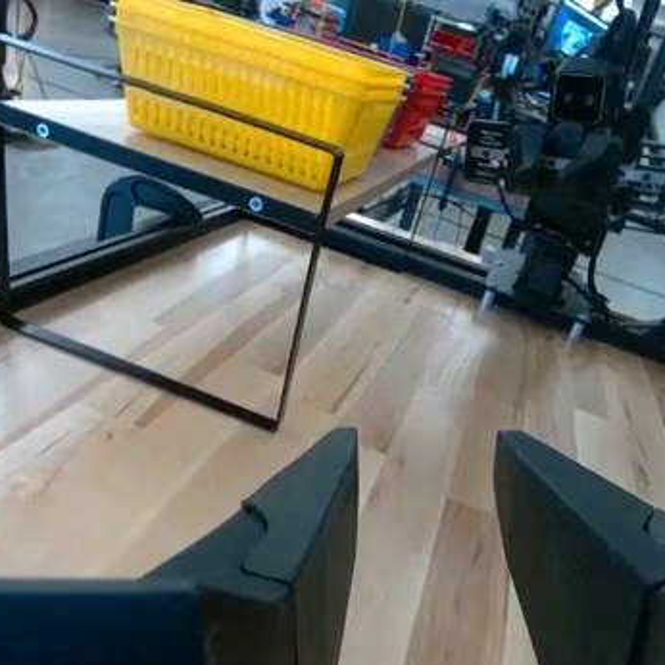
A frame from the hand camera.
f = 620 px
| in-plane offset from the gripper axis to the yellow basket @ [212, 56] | Left: 10.1 cm / up: 9.1 cm |
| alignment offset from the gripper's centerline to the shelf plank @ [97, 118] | Left: 17.8 cm / up: 6.0 cm |
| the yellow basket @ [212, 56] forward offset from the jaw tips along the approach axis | 26.7 cm |
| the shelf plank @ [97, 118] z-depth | 36.2 cm |
